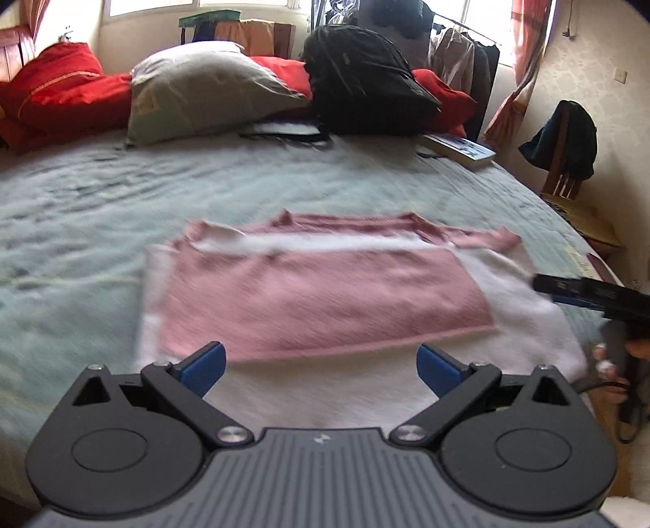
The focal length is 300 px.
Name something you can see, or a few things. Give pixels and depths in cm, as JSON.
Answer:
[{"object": "grey pillow", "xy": [207, 89], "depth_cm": 58.8}, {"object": "black backpack", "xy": [366, 85], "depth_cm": 61.7}, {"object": "book", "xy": [459, 148], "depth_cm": 78.4}, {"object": "green bed cover", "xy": [102, 211], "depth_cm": 33.9}]

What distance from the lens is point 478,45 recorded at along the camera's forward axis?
1457 mm

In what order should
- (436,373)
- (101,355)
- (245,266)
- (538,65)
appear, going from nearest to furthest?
(436,373) → (101,355) → (245,266) → (538,65)

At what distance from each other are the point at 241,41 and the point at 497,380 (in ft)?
6.522

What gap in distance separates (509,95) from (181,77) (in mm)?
2126

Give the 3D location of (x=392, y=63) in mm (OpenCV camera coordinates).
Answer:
(194, -578, 672)

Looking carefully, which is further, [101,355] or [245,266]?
[245,266]

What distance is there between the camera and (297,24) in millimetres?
1723

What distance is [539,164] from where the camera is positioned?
1.095 meters

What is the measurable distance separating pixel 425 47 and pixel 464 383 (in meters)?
2.271

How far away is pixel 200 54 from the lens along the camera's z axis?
2.121 feet

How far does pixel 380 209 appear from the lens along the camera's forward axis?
17.07 inches

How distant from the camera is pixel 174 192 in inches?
15.80

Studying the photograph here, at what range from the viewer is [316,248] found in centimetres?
30.7

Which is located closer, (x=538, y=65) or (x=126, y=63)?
(x=538, y=65)

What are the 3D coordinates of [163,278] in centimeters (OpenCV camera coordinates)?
(-14.1, 0.4, 24.5)

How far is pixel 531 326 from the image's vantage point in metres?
0.283

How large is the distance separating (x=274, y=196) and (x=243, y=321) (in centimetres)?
24.0
